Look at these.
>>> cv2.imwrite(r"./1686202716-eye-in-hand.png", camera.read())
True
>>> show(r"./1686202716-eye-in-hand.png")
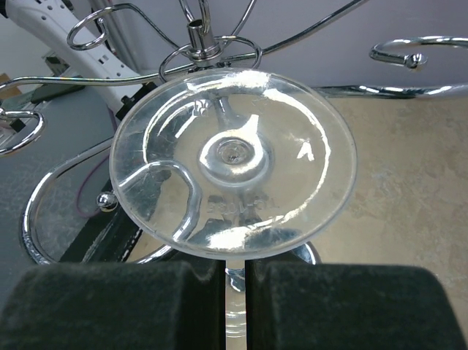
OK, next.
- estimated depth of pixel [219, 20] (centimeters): 64
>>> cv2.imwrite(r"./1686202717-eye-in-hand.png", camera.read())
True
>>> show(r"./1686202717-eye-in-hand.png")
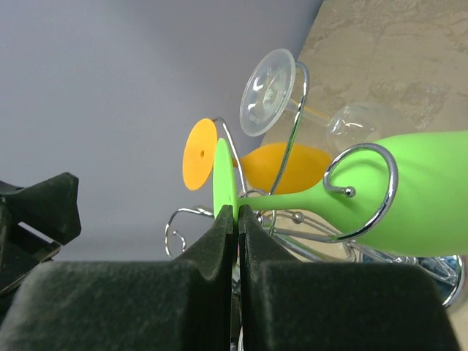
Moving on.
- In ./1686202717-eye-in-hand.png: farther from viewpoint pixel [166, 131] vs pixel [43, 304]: pixel [166, 131]
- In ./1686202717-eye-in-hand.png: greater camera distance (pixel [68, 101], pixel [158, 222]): pixel [158, 222]
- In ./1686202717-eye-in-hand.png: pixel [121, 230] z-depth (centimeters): 71
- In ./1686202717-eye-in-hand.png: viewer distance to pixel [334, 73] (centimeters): 64
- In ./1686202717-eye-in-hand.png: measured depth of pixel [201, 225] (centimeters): 82
